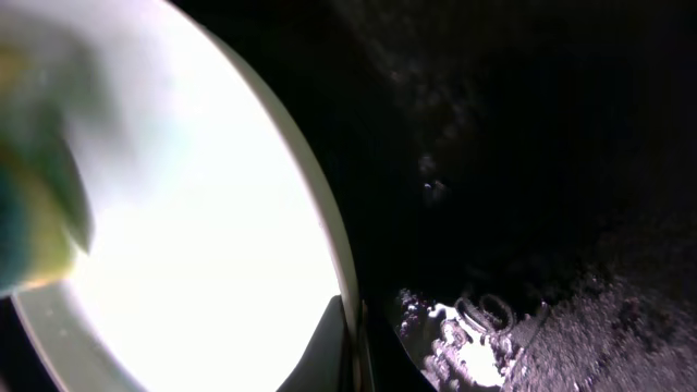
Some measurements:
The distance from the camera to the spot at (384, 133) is 9.6 cm.
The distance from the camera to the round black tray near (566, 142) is 7.9 cm.
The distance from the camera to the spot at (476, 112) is 8.6 cm.
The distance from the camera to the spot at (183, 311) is 14.4 cm.
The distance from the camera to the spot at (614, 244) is 8.0 cm.
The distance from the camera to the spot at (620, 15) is 7.1 cm.
